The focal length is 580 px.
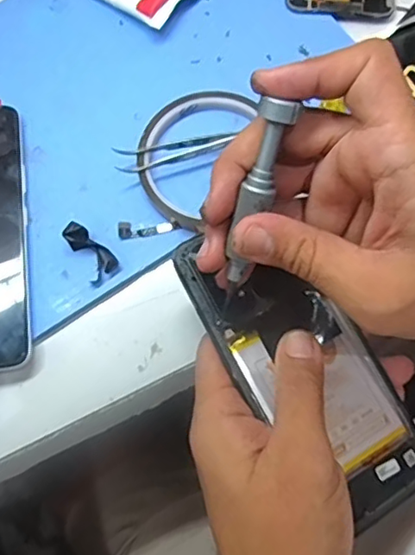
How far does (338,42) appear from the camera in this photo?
0.375 meters

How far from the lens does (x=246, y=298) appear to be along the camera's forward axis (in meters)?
0.292

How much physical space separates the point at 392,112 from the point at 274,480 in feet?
0.495

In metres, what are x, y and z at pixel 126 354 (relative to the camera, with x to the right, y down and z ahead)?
(-0.047, 0.044, 0.335)

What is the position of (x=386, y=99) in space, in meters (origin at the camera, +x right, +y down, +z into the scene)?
(0.068, -0.067, 0.216)

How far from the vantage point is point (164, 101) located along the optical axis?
36.9 cm

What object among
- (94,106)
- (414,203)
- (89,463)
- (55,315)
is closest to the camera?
(414,203)

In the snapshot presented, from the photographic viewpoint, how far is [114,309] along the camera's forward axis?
34.1 centimetres

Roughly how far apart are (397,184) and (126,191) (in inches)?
7.29

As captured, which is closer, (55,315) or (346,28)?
(55,315)

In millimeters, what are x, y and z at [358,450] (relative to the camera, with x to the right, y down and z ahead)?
(73, 83, 283)

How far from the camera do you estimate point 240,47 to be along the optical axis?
37.5cm

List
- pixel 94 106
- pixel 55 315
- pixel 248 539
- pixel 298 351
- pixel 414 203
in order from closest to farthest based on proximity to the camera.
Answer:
pixel 414 203, pixel 248 539, pixel 298 351, pixel 55 315, pixel 94 106

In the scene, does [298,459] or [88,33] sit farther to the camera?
[88,33]

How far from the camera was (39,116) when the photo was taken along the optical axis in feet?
1.217

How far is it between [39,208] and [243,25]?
0.183 m

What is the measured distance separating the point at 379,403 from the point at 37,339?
190 millimetres

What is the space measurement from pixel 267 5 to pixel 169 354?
243mm

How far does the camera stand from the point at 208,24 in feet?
1.255

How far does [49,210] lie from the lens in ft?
1.151

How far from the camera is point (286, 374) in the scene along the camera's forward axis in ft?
0.888

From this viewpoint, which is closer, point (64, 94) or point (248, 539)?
point (248, 539)

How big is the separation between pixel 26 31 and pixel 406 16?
262mm
